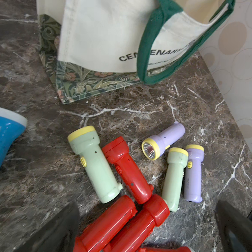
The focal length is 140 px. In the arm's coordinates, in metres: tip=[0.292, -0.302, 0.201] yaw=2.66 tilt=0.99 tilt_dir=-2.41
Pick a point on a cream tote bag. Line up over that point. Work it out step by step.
Cream tote bag: pixel (99, 44)
Spot straight below the gripper: (94, 203)
Offset right in the picture ≈ -0.046 m (measured parallel to the ground, though from here the point appears right of the landing spot)
Offset up in the picture ≈ 0.177 m
Picture right, in the arm's axes = (cos(yaw), sin(yaw)) = (cos(2.66), sin(2.66)) = (-0.886, 0.463)
Picture up, in the arm's axes = (-sin(yaw), cos(yaw)) = (-0.463, -0.886)
Move = offset right × picture right + offset up × picture up = -0.046 × (-0.886, 0.463) + 0.177 × (-0.463, -0.886) = (-0.041, -0.178) m
New position = tip + move = (0.292, -0.302) + (-0.041, -0.178) = (0.251, -0.480) m
Distance to move = √((-0.041)² + (-0.178)²) = 0.183 m
Lined up to begin with (within 0.02 m)? 0.183 ≥ 0.02, so no
